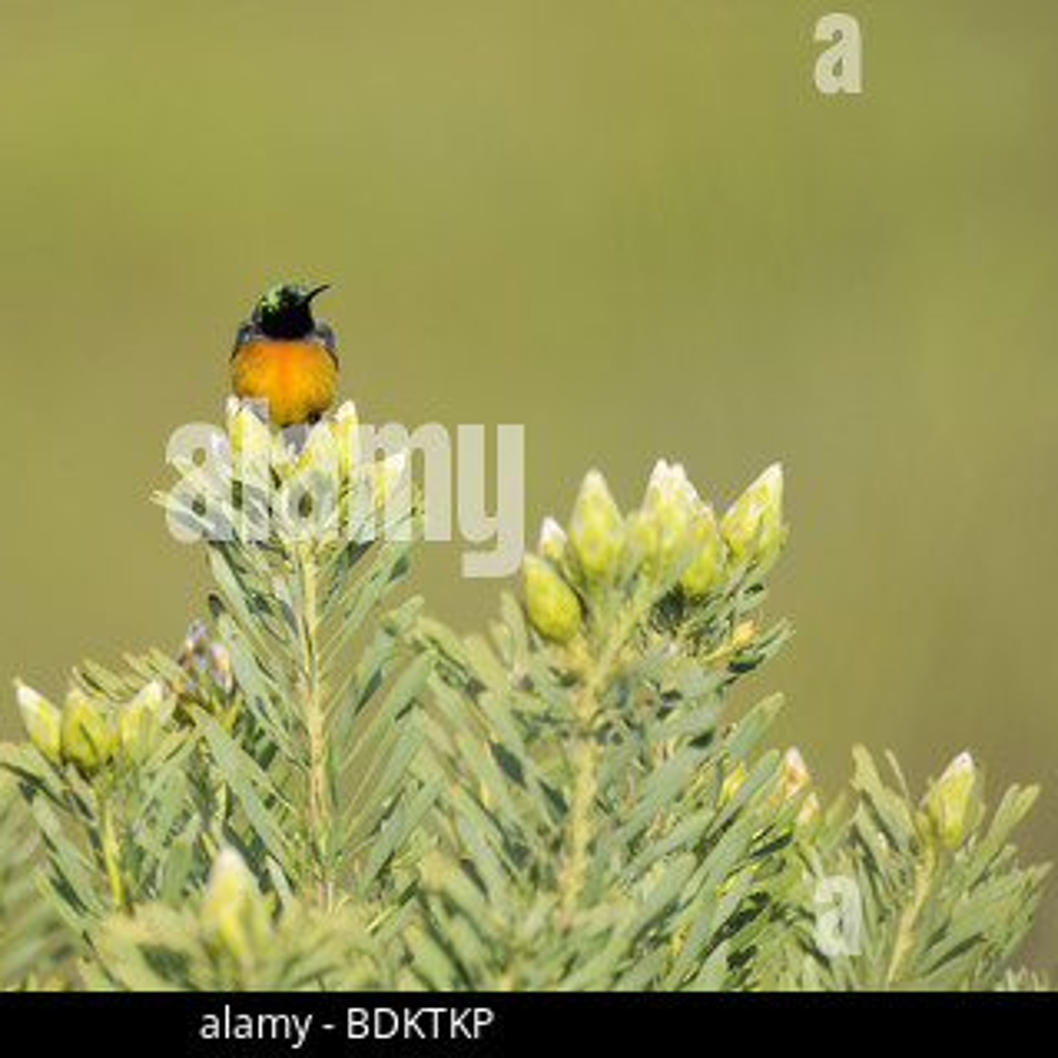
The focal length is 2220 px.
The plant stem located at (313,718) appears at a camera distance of 103.2 centimetres.
